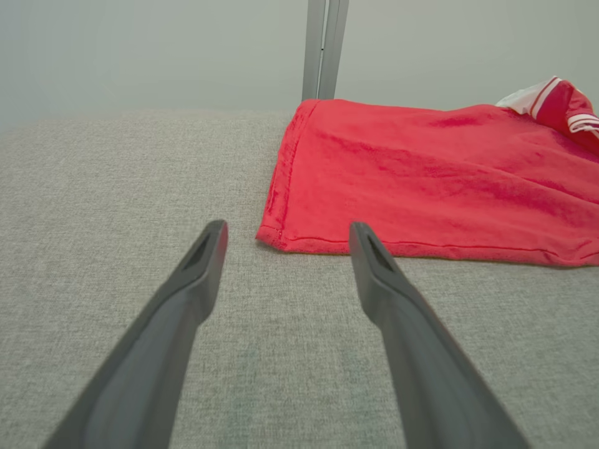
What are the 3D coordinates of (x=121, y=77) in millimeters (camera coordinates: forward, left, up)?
(603, 372, 310)

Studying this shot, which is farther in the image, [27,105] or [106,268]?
[27,105]

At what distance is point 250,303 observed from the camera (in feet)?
0.544

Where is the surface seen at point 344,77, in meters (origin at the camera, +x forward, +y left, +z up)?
(0.653, -0.096, 0.317)

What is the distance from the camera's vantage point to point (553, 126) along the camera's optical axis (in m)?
0.328

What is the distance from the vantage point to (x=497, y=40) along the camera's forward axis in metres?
0.630

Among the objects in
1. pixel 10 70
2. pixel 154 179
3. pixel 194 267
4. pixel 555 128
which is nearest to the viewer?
pixel 194 267

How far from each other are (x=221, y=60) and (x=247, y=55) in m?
0.055

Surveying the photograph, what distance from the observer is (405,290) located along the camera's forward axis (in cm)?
7.8

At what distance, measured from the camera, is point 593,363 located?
160mm

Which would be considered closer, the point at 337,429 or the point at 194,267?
the point at 194,267

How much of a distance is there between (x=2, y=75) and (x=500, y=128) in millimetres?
896

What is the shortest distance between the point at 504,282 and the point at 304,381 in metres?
0.134

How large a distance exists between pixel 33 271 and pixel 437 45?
0.748 metres

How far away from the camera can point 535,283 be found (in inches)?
7.53

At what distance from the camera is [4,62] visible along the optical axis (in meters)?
0.554

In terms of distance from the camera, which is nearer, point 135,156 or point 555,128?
point 135,156

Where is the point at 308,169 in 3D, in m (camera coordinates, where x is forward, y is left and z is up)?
(0.247, -0.007, 0.044)

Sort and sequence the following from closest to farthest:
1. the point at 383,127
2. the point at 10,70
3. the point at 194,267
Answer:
1. the point at 194,267
2. the point at 383,127
3. the point at 10,70

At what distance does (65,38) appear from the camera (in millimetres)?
543

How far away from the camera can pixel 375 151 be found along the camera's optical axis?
262 millimetres

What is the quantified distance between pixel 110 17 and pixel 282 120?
0.472m

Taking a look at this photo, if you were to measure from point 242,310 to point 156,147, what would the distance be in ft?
0.639
